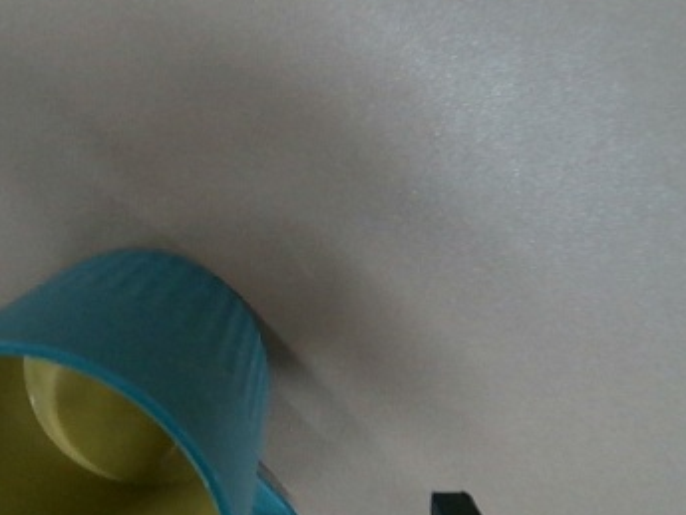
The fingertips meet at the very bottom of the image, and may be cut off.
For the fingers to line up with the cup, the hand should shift 3.6 cm left.
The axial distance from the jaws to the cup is 6.3 cm.
